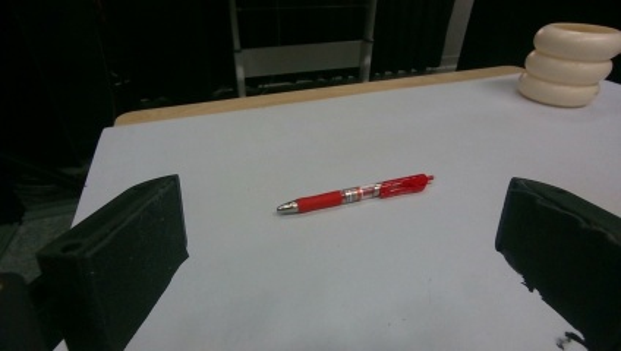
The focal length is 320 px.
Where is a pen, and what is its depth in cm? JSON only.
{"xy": [410, 185], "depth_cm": 28.7}
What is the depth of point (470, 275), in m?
0.215
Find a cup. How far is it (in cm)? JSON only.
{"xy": [567, 63], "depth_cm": 43.0}
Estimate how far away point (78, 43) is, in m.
1.077
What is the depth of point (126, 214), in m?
0.068
